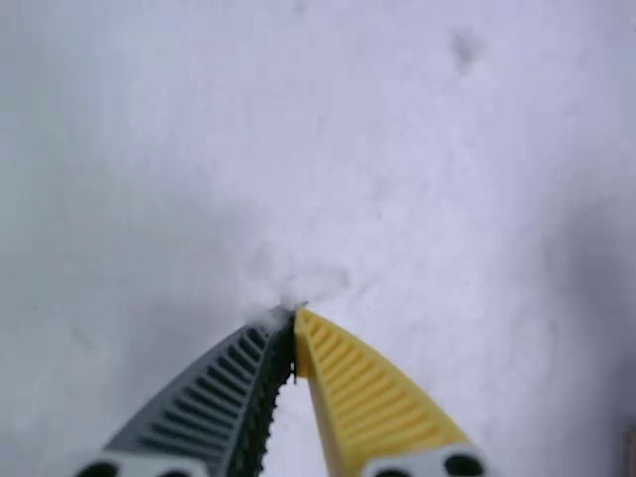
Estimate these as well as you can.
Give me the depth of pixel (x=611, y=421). 167 mm
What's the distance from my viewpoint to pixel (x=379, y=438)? 83 mm
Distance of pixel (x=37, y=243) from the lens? 157 mm
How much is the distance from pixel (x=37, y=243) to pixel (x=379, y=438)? 136 mm
